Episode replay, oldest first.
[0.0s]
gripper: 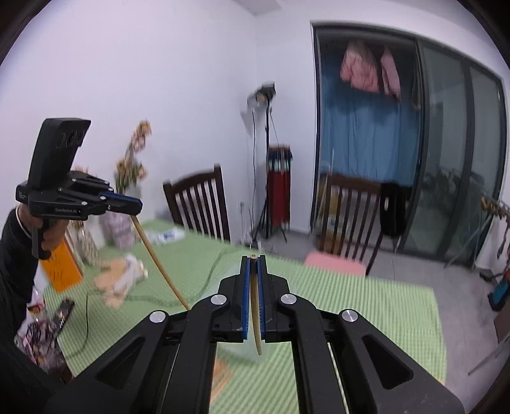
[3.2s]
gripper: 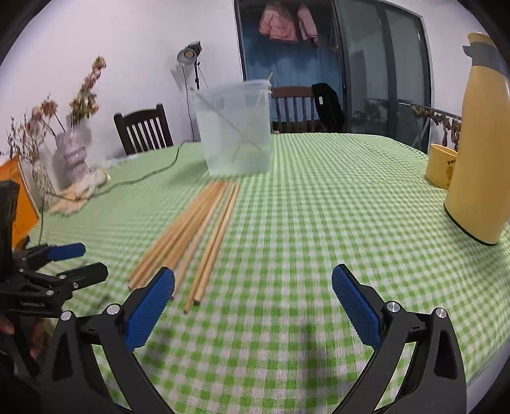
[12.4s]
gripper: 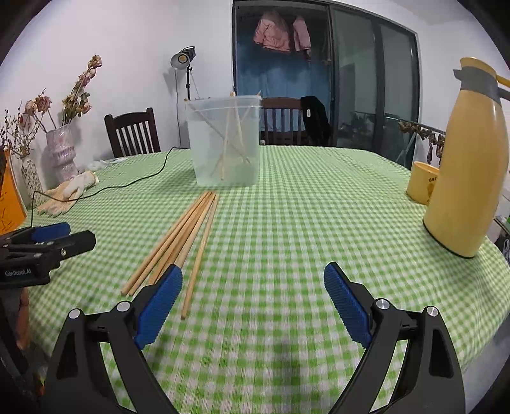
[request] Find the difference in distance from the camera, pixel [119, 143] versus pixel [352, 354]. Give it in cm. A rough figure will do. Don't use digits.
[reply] Sixty-six centimetres.
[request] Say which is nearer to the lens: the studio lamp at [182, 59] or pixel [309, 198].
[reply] Pixel [309, 198].
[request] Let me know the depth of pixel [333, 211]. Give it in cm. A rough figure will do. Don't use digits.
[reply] Thirty centimetres.
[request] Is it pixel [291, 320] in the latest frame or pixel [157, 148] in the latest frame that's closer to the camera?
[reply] Pixel [291, 320] in the latest frame.
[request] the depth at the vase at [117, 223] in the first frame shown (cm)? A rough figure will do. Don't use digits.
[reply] Sixty-nine centimetres.
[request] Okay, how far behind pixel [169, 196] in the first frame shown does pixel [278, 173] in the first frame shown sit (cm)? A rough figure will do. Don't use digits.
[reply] Eighty centimetres.
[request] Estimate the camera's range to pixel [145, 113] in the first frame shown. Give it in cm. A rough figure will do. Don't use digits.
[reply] Eighty-three centimetres.
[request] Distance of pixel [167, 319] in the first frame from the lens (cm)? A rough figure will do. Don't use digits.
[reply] Six centimetres.
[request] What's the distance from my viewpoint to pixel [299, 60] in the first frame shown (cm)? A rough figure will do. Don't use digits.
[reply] One hundred forty-two centimetres.
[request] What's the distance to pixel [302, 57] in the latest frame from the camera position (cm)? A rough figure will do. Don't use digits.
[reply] Two hundred thirty-four centimetres.
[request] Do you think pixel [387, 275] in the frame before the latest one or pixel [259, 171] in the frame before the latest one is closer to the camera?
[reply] Pixel [387, 275] in the frame before the latest one.
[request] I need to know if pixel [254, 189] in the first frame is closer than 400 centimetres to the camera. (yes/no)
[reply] Yes.
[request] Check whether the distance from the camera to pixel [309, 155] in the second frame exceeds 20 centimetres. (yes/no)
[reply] Yes.
